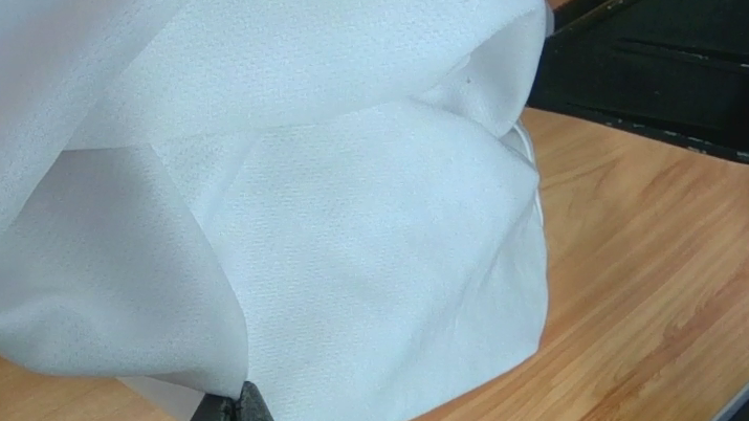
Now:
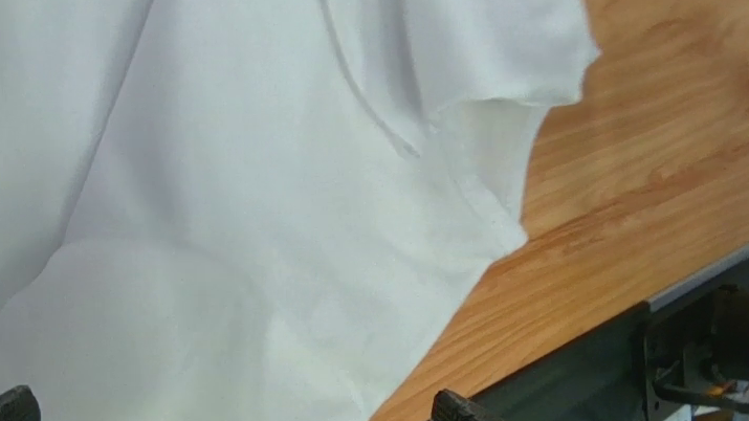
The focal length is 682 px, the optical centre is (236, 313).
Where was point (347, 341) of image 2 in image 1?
out of view
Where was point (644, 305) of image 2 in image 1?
out of view
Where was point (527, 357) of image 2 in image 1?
out of view
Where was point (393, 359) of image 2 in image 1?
out of view
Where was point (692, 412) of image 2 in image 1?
out of view
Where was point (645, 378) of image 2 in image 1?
out of view
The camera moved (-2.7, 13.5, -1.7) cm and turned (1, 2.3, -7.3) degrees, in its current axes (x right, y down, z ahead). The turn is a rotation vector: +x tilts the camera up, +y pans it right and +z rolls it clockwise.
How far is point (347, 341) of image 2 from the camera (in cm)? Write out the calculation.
Match in image 1: out of view, so can't triangulate
Depth ≈ 30.2 cm
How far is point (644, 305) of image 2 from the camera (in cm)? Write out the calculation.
Match in image 1: out of view, so can't triangulate
Depth ≈ 43.1 cm
